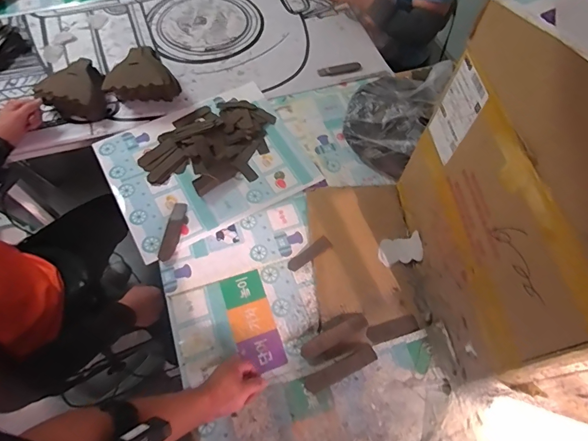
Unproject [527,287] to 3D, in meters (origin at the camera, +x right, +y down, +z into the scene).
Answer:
(0.311, 0.089, 0.488)

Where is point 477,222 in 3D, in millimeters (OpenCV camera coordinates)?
(298, 4, 598)

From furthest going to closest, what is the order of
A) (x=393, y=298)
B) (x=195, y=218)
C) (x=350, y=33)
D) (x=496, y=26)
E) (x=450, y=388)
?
(x=350, y=33), (x=195, y=218), (x=393, y=298), (x=450, y=388), (x=496, y=26)

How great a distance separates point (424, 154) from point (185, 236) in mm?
536

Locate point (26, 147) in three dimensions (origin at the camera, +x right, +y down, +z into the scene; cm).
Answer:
(-65.1, -17.7, 94.8)

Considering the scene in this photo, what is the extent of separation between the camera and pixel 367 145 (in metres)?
0.92

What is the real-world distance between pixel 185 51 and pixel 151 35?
0.441 ft

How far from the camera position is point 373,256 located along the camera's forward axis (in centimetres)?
81.1

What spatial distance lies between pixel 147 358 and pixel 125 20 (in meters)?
1.06

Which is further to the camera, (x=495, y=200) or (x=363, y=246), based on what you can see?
(x=363, y=246)

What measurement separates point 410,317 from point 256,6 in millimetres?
1072

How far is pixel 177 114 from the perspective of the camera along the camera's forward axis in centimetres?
99.5

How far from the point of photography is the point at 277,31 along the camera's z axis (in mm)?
1165

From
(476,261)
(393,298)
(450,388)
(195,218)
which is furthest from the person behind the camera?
(195,218)

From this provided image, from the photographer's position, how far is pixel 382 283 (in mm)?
774

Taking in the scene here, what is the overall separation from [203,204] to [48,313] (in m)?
0.39

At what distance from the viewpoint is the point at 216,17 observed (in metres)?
1.18

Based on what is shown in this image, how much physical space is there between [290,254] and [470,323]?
0.38 meters

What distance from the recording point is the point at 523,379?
511 millimetres

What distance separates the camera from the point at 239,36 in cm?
115.1

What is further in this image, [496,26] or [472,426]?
[472,426]

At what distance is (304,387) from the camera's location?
2.266ft

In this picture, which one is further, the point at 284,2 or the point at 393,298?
the point at 284,2
